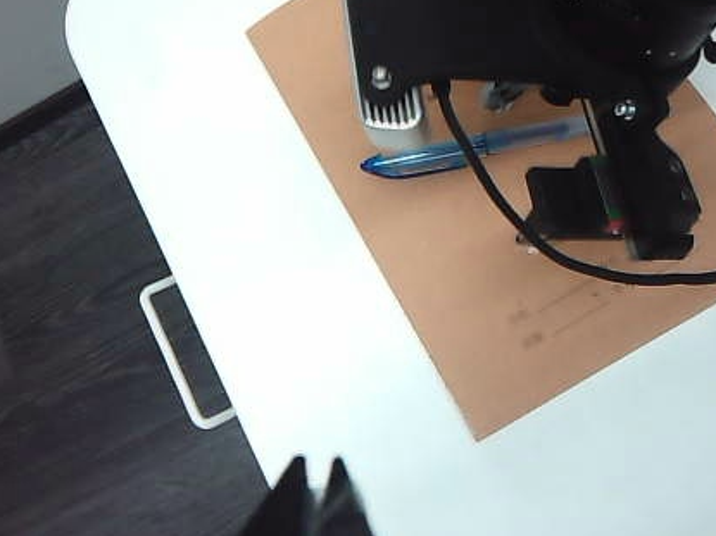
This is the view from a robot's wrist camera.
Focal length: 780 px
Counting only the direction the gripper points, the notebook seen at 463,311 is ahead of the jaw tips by 24.4 centimeters.
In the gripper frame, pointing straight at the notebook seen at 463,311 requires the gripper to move down.
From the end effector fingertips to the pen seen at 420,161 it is 30.9 centimeters.
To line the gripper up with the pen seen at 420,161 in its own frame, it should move 2.1 centimeters to the right and 10.8 centimeters down.
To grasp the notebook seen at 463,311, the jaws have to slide right.
